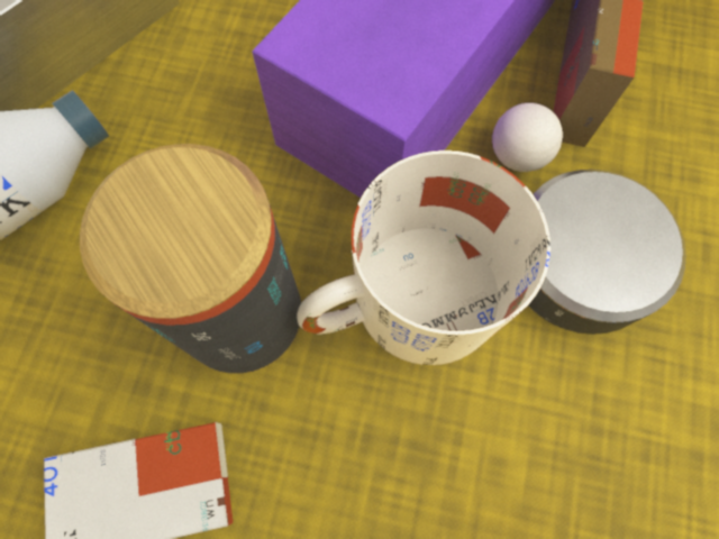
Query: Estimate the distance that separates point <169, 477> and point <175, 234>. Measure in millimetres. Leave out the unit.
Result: 136
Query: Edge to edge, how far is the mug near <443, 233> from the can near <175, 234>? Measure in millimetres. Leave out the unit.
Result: 5
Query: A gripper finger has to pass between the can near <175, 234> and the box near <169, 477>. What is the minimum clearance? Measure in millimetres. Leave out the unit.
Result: 25
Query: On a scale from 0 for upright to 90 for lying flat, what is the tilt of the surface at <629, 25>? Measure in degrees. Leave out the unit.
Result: 90
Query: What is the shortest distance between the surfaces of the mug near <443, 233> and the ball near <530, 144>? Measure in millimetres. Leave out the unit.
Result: 46
